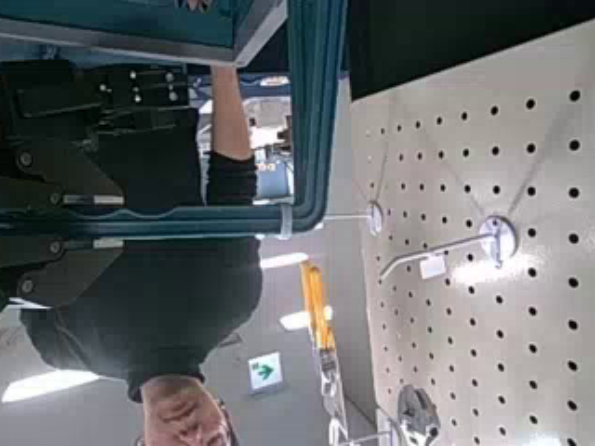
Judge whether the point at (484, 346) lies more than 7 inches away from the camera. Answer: yes
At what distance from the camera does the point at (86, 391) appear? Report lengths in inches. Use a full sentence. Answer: The distance between the lens and the point at (86, 391) is 110.4 inches.
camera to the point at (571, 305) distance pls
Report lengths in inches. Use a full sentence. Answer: From the look of it, the point at (571, 305) is 10.3 inches from the camera.
